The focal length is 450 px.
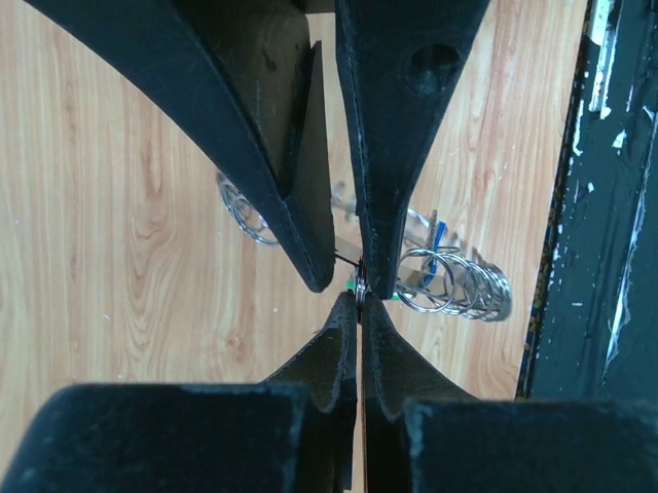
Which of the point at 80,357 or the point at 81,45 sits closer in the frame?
the point at 81,45

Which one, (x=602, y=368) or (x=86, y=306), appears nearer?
(x=602, y=368)

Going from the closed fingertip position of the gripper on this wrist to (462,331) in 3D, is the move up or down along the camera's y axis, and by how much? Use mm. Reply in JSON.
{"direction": "down", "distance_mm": 61}

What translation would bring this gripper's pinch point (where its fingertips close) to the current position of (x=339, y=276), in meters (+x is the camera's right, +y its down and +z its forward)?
(0.000, 0.009, 0.268)

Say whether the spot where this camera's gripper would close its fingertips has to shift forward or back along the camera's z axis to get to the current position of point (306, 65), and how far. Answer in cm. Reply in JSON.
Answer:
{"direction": "back", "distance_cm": 3.0}

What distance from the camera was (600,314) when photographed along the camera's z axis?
381mm

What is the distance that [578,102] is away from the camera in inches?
14.07

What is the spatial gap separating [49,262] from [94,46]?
466mm

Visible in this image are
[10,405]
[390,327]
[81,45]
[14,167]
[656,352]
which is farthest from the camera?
[10,405]

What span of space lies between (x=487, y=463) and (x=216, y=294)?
16.84 inches

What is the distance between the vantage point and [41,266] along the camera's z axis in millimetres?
464

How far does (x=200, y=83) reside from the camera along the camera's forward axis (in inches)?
2.83

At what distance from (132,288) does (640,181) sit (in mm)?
478

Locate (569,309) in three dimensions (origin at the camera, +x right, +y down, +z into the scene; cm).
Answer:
(21.8, 5.8, 38.6)

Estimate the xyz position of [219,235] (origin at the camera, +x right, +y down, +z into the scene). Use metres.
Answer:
(-0.102, -0.010, 0.428)

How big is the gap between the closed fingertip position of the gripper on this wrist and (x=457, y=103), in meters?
0.28

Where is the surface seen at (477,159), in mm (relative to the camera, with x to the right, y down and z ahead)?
(129, -75, 377)

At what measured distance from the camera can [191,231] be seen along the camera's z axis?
1.416 ft

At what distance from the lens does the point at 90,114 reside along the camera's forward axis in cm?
42.7

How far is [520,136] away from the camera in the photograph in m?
0.37

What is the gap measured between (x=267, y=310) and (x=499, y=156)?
25.5cm

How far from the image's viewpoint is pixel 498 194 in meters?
0.38

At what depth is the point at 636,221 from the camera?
36.1 cm

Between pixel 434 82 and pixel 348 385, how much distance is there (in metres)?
0.05

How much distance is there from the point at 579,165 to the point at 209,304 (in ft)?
1.19

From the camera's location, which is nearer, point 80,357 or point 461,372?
point 461,372

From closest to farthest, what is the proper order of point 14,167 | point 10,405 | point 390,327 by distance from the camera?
point 390,327
point 14,167
point 10,405
